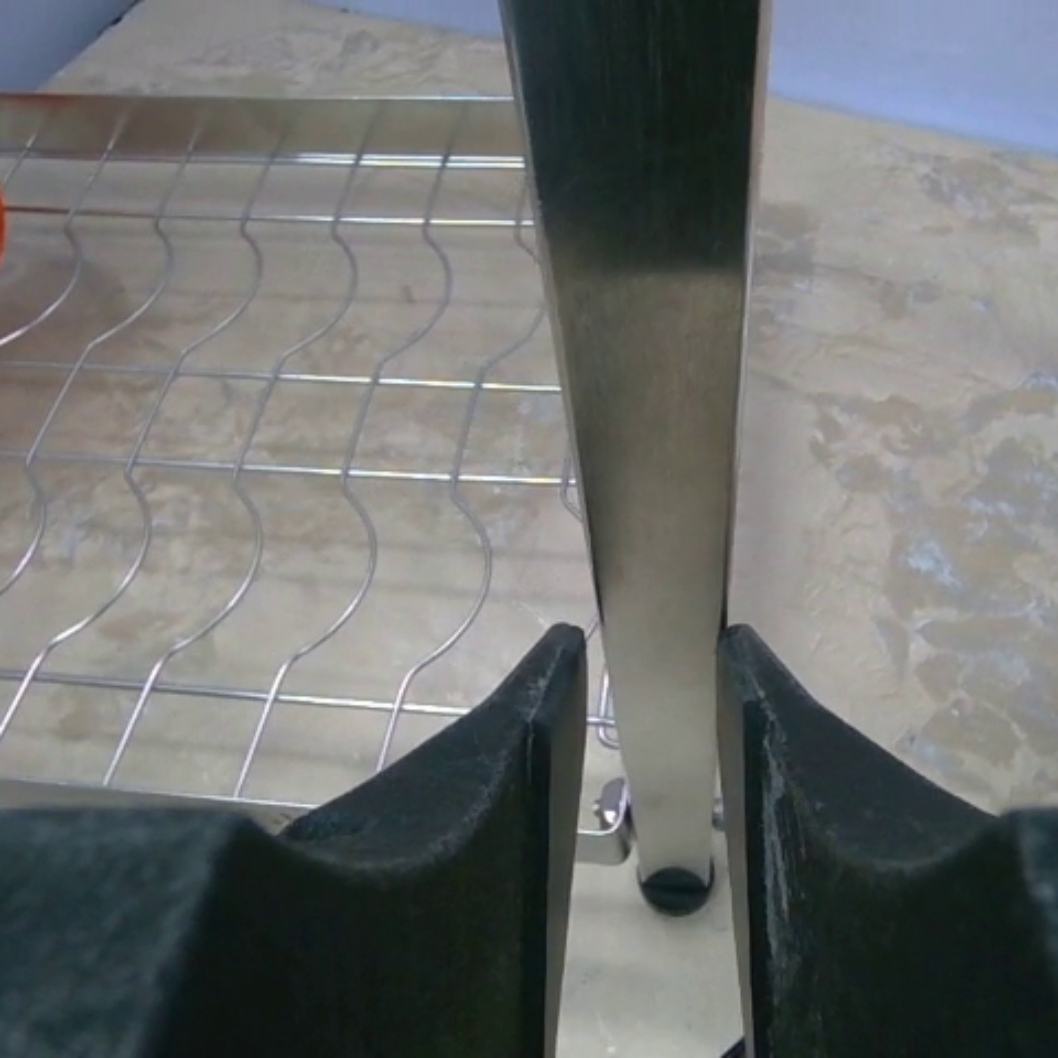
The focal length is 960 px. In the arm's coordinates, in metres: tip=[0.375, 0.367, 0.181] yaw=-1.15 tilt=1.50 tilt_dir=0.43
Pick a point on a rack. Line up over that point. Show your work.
Rack: pixel (144, 530)
Going straight down, the gripper lands at: (648, 642)
Gap right in the image: about -0.209 m
Gap up in the image: about 0.141 m
Image right, in the arm's axes = (cos(yaw), sin(yaw)) = (cos(-1.15), sin(-1.15)) = (0.408, -0.913)
Image up, in the arm's axes = (-sin(yaw), cos(yaw)) = (0.913, 0.408)
Move = gap right * image right + gap up * image up = -0.209 * (0.408, -0.913) + 0.141 * (0.913, 0.408) = (0.043, 0.248) m
New position = tip + move = (0.375, 0.367) + (0.043, 0.248) = (0.418, 0.615) m
Length of the move = sqrt(0.043^2 + 0.248^2) = 0.252 m
Lined up before moving (within 0.02 m)? 0.252 >= 0.02, so no
